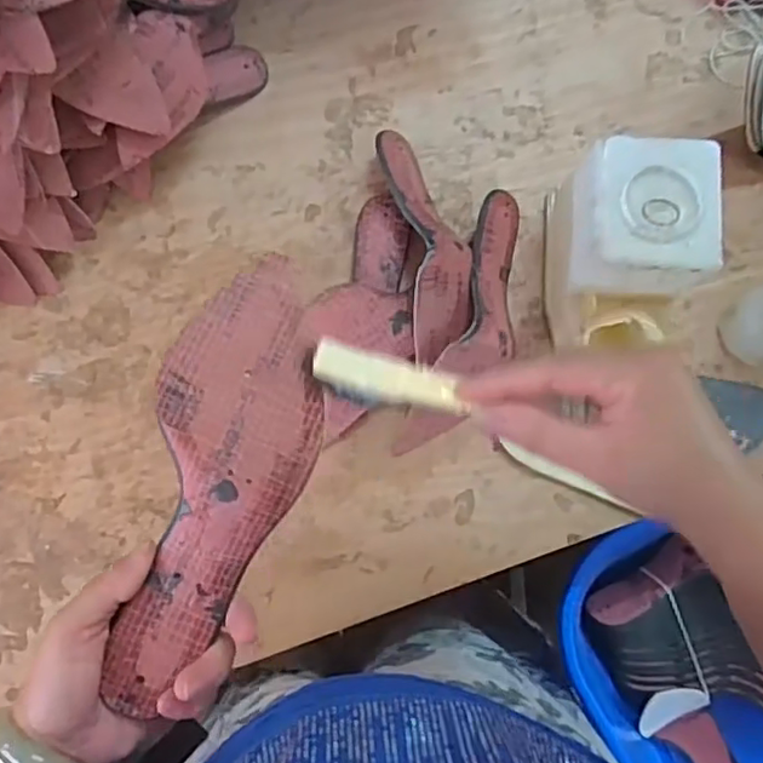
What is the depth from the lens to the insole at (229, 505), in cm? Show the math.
Opposite edges: (240, 273), (152, 716)
Real size across the view ≈ 23.1 cm
Apparent size = √((240 − 152)² + (716 − 273)²) = 452 px
Focal length ≈ 700 px
Depth = focal length × real size / apparent size = 700 × 23.1 / 452 = 35.8 cm
